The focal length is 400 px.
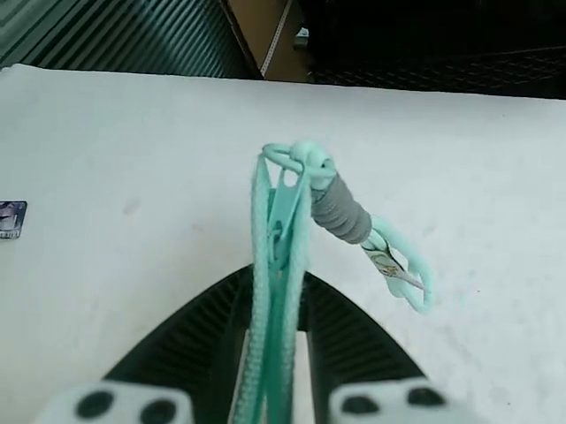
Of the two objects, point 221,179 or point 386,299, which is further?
point 221,179

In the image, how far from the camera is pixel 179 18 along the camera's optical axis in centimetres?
98.7

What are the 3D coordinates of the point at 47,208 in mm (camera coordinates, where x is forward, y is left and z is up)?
(451, 275, 5)

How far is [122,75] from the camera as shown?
553mm

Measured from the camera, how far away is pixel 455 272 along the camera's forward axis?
33.3 cm

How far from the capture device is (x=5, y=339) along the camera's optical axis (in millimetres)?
371

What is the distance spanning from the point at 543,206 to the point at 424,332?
0.158 metres

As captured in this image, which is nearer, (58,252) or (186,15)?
(58,252)

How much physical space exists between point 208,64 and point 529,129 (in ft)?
3.020

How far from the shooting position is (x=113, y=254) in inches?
15.83

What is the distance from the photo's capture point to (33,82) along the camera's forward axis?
0.587 meters

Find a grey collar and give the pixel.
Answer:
(341,212)

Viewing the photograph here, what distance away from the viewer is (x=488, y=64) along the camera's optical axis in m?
0.563

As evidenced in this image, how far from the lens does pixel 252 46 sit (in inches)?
42.89

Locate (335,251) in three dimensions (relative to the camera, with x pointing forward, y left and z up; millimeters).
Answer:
(361, -40, -36)

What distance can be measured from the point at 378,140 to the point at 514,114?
0.453ft

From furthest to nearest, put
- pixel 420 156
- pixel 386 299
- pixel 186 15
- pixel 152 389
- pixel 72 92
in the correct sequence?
pixel 186 15 > pixel 72 92 > pixel 420 156 > pixel 386 299 > pixel 152 389

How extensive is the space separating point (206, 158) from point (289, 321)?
1.155ft
